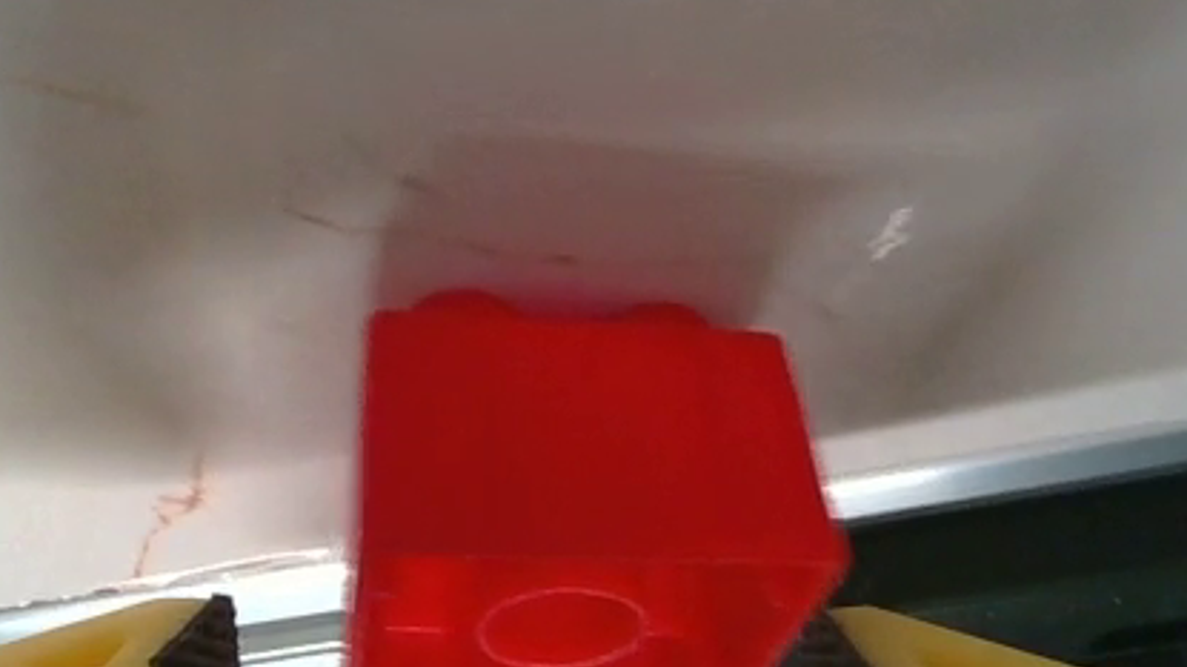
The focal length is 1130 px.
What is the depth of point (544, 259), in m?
0.087
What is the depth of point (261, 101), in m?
0.074
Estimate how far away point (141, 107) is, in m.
0.074
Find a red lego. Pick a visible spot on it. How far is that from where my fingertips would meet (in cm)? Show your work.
Where the fingertips would meet: at (522, 657), depth ~ 9.4 cm
Red lego: at (599, 548), depth ~ 7.1 cm
Ahead = object depth - fingertip depth = 7.1 - 9.4 = -2.3 cm
Right of the fingertips ~ 0.5 cm
Down from the fingertips ~ -1.5 cm
Straight-line distance = sqrt(ahead**2 + right**2 + down**2) = sqrt((-2.3)**2 + 0.5**2 + (-1.5)**2) = 2.8 cm
